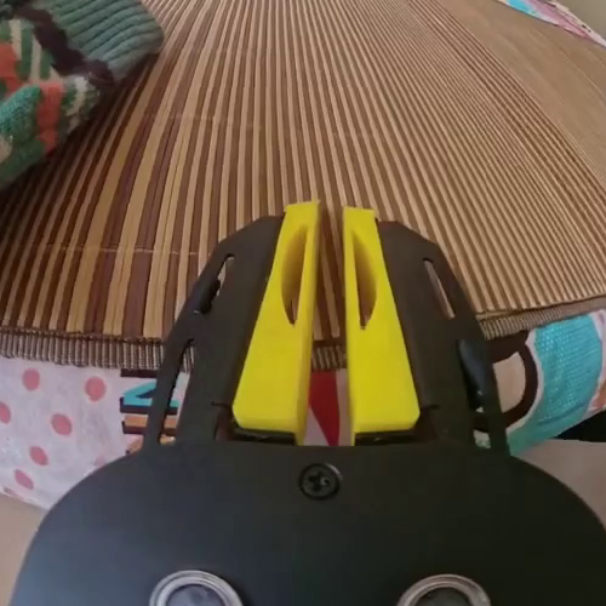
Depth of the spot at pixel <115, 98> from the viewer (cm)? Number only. 20.4
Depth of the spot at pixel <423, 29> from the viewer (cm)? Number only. 37.8
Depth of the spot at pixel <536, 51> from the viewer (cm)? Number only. 46.9
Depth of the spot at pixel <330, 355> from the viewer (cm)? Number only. 16.2
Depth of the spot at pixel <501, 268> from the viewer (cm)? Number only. 20.4
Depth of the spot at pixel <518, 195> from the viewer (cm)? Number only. 24.1
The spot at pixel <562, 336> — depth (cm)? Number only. 19.0
